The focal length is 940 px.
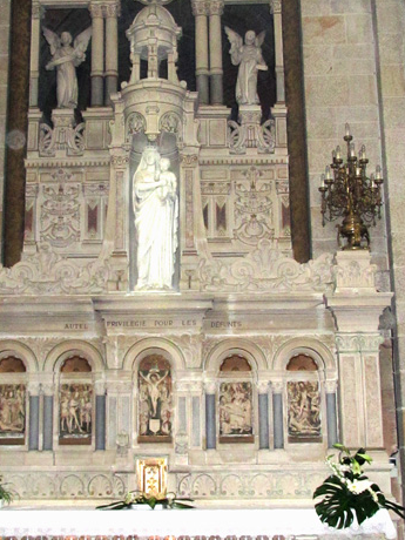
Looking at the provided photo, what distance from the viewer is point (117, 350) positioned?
11247mm

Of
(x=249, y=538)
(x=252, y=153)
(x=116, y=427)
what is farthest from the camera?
(x=252, y=153)

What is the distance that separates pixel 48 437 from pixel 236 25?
6.89m

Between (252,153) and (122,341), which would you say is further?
(252,153)

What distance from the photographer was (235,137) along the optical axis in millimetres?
13630

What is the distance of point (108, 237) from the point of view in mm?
11760

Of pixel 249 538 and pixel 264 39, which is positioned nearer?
pixel 249 538

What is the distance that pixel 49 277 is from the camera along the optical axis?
11479 mm

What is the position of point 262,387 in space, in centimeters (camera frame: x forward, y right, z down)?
(1140, 72, 142)

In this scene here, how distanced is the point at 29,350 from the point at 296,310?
3271 mm

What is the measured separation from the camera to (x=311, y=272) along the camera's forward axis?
11534 mm

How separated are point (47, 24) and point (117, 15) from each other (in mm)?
1098

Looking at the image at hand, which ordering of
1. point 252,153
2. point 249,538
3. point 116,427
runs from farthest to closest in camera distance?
point 252,153 > point 116,427 > point 249,538

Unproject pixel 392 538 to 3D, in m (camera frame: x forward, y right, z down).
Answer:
(9.51, 1.89, 2.67)

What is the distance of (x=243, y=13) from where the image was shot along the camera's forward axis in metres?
14.4

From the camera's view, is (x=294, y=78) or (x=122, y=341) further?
(x=294, y=78)

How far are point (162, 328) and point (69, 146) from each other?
3.64 metres

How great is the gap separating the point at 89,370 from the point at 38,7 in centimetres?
592

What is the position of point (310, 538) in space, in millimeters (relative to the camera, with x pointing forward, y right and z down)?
(10285, 1162, 2890)

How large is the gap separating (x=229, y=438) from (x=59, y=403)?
210cm

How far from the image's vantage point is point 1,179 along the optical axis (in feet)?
42.0

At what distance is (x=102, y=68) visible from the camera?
45.6 ft

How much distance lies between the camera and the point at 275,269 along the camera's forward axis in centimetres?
1156
